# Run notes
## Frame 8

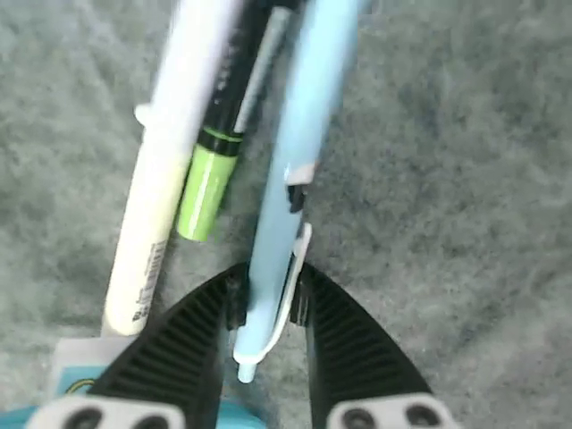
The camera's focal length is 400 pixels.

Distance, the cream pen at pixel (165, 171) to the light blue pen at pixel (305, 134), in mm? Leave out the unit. 35
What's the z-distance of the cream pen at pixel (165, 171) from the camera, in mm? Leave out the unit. 96
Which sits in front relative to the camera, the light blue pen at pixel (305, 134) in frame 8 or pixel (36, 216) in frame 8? light blue pen at pixel (305, 134) in frame 8
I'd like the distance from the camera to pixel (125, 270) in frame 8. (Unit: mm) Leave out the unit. 108
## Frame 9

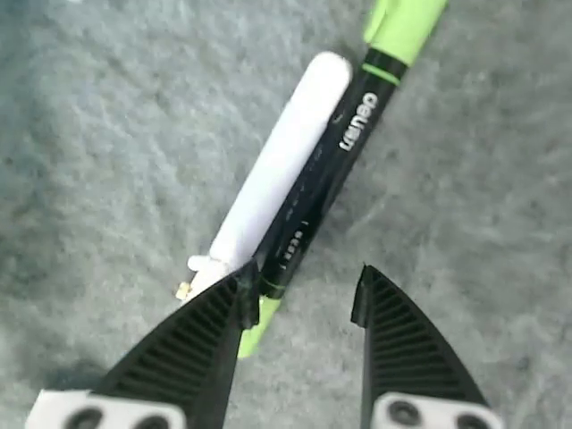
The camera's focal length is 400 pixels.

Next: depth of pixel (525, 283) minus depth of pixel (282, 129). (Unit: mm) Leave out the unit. 21
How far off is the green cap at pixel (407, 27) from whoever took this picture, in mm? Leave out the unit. 102
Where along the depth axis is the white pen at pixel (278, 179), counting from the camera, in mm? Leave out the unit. 112
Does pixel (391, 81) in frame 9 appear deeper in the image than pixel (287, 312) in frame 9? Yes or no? No.
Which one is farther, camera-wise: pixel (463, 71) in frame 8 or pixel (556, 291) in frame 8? pixel (556, 291) in frame 8
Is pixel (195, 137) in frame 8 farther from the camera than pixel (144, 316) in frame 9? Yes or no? No.
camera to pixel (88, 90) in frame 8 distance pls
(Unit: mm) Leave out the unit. 100
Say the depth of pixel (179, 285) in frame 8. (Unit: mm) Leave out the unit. 122
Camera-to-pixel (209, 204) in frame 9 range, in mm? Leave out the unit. 121
